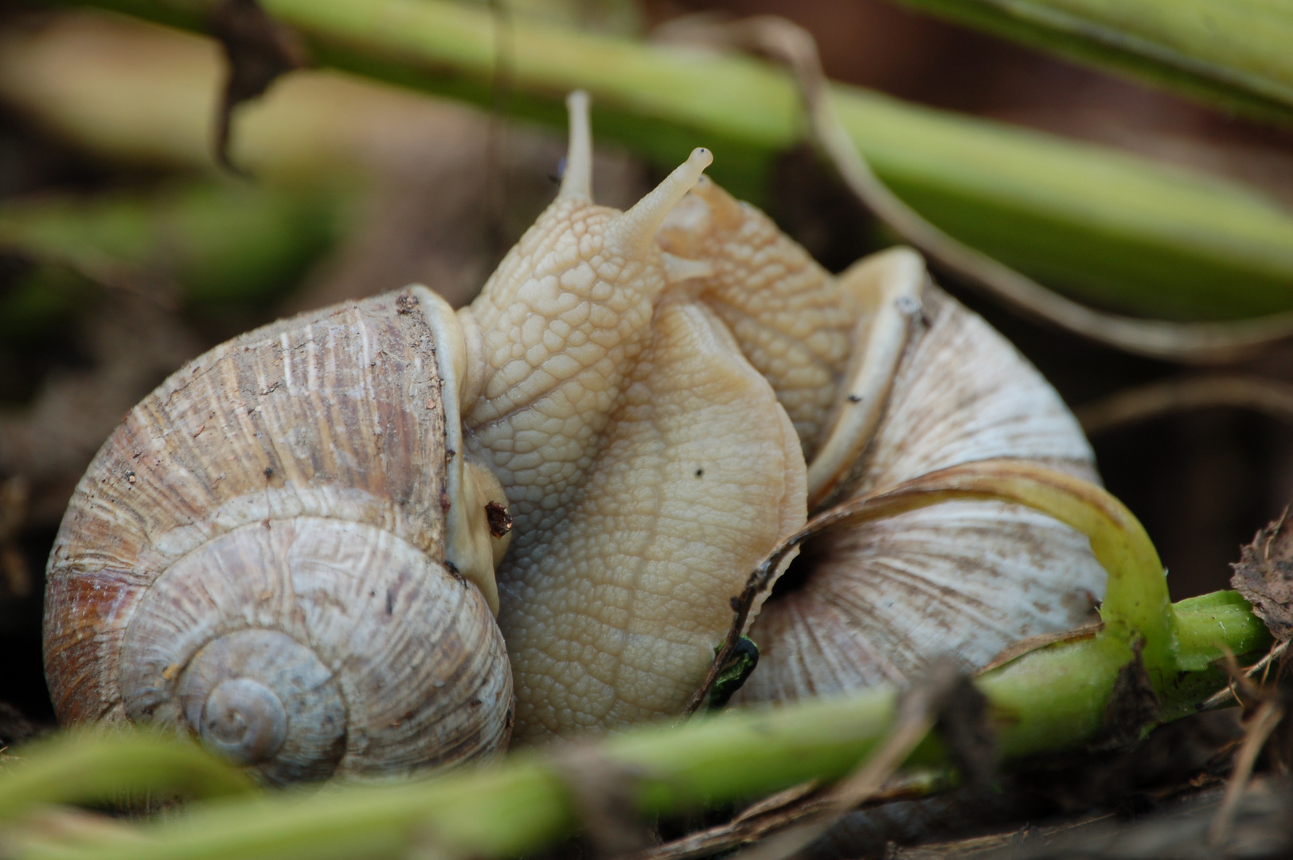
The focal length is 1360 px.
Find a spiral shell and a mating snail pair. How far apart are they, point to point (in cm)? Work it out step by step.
Spiral shell: pixel (282, 560), depth ≈ 10.2 cm
Mating snail pair: pixel (565, 458), depth ≈ 12.2 cm
Gap across the image ≈ 2.1 cm
Depth gap = 12.2 − 10.2 = 2.0 cm
Total distance = √(gap across the image² + depth gap²) = √(2.1² + 2.0²) = 2.9 cm
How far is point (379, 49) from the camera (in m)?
0.146
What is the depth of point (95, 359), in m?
0.166
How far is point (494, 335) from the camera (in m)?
0.120
